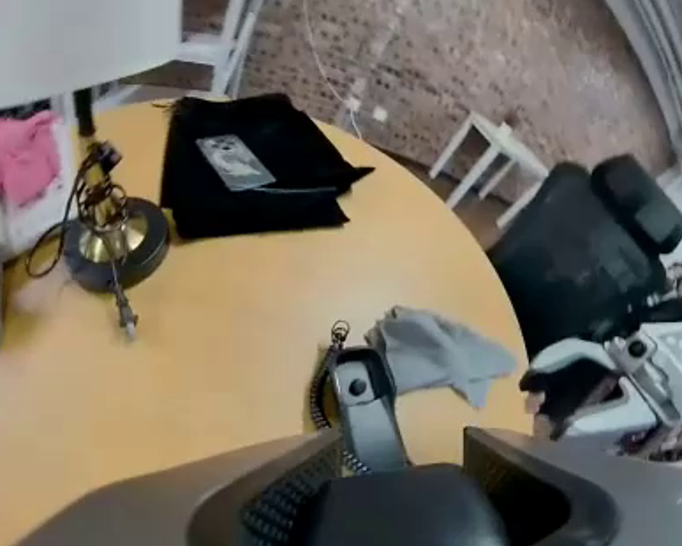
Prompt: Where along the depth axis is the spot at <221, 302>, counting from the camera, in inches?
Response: 12.1

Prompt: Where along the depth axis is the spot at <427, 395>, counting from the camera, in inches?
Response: 12.0

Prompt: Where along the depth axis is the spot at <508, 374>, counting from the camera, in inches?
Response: 14.3

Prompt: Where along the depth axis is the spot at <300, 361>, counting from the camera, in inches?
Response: 11.5

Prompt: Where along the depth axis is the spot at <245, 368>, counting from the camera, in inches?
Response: 10.6

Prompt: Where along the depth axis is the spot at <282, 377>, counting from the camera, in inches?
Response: 10.8

